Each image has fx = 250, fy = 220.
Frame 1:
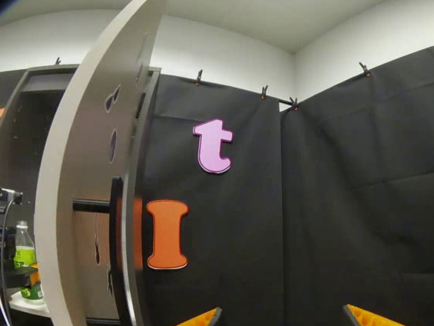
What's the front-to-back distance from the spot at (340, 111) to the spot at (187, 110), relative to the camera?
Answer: Approximately 16.3 cm.
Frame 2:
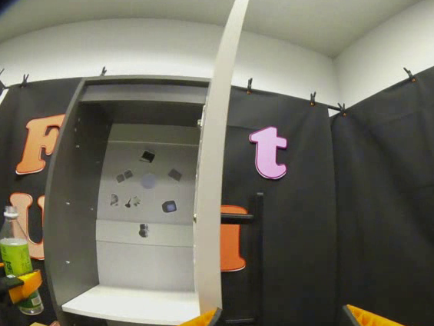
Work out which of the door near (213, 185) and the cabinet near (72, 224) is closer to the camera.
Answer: The door.
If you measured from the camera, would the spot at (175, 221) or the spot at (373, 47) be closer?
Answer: The spot at (175, 221).
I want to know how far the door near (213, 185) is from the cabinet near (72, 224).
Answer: Approximately 60.2 cm.
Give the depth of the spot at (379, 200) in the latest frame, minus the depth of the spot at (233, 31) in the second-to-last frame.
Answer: -141.1 cm.
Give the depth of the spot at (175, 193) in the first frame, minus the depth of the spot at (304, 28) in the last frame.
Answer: -105.2 cm.
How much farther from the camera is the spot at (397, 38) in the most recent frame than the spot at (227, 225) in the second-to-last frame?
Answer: 33.1 cm.
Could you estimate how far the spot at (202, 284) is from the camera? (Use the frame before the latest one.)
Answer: Approximately 88.9 cm.
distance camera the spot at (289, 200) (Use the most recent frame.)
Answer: Approximately 108.7 cm.
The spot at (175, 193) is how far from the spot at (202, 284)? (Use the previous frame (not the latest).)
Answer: Approximately 43.9 cm.
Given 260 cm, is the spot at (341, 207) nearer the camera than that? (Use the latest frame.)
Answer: Yep.
